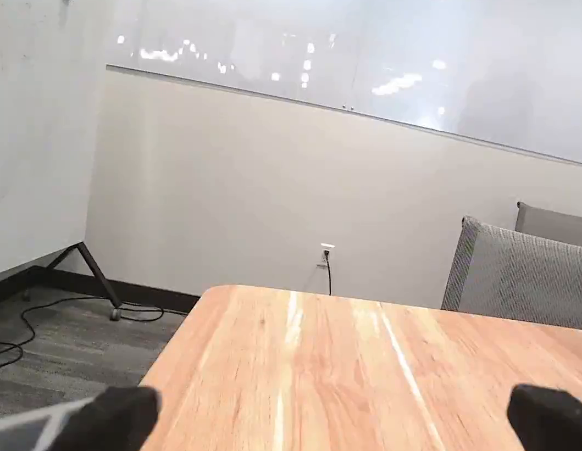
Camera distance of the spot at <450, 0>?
2.72 meters
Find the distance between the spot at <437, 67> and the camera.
2.77 meters
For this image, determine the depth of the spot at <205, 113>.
2.87 meters
